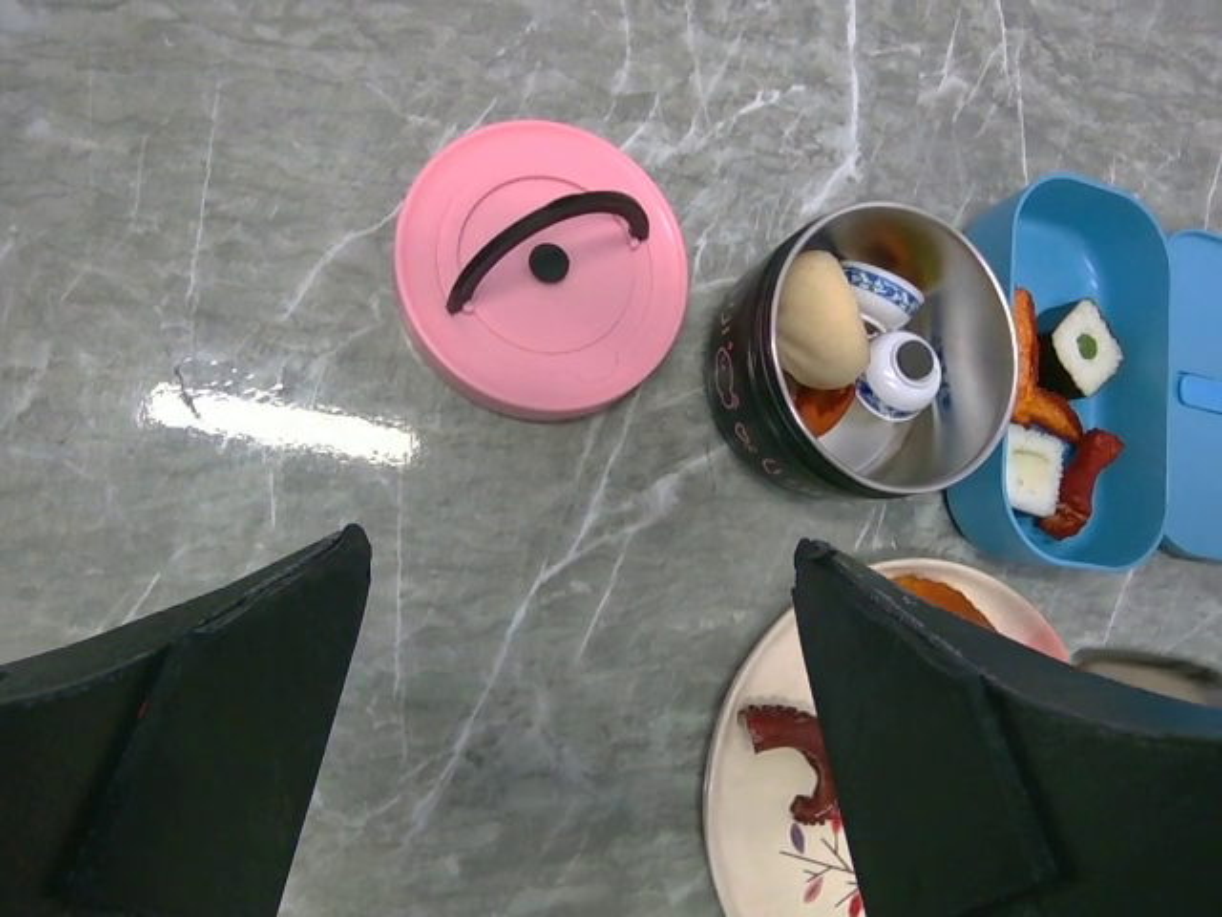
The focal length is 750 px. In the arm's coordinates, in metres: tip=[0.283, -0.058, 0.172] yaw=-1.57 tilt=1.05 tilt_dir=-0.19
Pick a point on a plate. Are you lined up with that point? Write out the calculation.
Plate: at (778, 868)
Where the gripper would land, going straight down: (471, 558)
Error right in the image ≈ 0.134 m
Error up in the image ≈ -0.130 m
Image right, in the arm's axes = (cos(yaw), sin(yaw)) = (cos(-1.57), sin(-1.57)) = (0.001, -1.000)
Image up, in the arm's axes = (-sin(yaw), cos(yaw)) = (1.000, 0.001)
Move = error right × image right + error up × image up = 0.134 × (0.001, -1.000) + (-0.130) × (1.000, 0.001) = (-0.130, -0.134) m
New position = tip + move = (0.283, -0.058) + (-0.130, -0.134) = (0.153, -0.192) m
Length of the move = √((-0.130)² + (-0.134)²) = 0.187 m
Lined up (within 0.02 m)? 0.187 ≥ 0.02, so no
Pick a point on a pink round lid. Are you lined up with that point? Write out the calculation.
Pink round lid: at (541, 258)
Where the gripper would land, going straight down: (471, 558)
Error right in the image ≈ 0.020 m
Error up in the image ≈ 0.120 m
Image right, in the arm's axes = (cos(yaw), sin(yaw)) = (cos(-1.57), sin(-1.57)) = (0.001, -1.000)
Image up, in the arm's axes = (-sin(yaw), cos(yaw)) = (1.000, 0.001)
Move = error right × image right + error up × image up = 0.020 × (0.001, -1.000) + 0.120 × (1.000, 0.001) = (0.120, -0.020) m
New position = tip + move = (0.283, -0.058) + (0.120, -0.020) = (0.403, -0.078) m
Length of the move = √(0.120² + (-0.020)²) = 0.122 m
Lined up (within 0.02 m)? 0.122 ≥ 0.02, so no
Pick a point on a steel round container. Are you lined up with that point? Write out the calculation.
Steel round container: at (961, 319)
Where the gripper would land, going straight down: (471, 558)
Error right in the image ≈ 0.203 m
Error up in the image ≈ 0.107 m
Image right, in the arm's axes = (cos(yaw), sin(yaw)) = (cos(-1.57), sin(-1.57)) = (0.001, -1.000)
Image up, in the arm's axes = (-sin(yaw), cos(yaw)) = (1.000, 0.001)
Move = error right × image right + error up × image up = 0.203 × (0.001, -1.000) + 0.107 × (1.000, 0.001) = (0.107, -0.203) m
New position = tip + move = (0.283, -0.058) + (0.107, -0.203) = (0.390, -0.261) m
Length of the move = √(0.107² + (-0.203)²) = 0.229 m
Lined up (within 0.02 m)? 0.229 ≥ 0.02, so no
